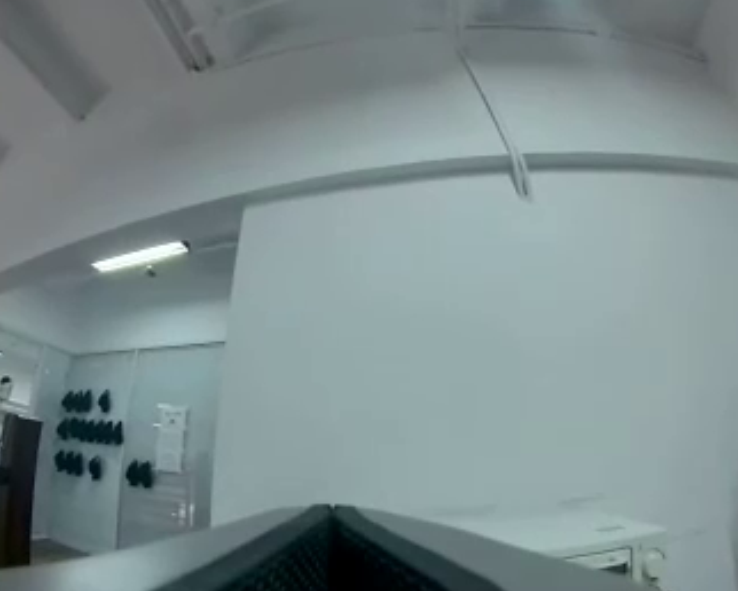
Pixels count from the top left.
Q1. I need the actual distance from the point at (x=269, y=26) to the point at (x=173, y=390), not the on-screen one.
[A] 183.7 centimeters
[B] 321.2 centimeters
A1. [B]

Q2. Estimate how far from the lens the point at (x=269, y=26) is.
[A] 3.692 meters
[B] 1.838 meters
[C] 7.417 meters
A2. [B]

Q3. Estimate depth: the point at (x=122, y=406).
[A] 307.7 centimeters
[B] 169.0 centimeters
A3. [A]

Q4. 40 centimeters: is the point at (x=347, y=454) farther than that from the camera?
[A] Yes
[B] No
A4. [A]

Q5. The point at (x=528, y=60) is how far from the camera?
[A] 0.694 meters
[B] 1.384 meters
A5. [B]

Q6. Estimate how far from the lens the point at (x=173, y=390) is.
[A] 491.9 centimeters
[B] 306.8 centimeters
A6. [B]

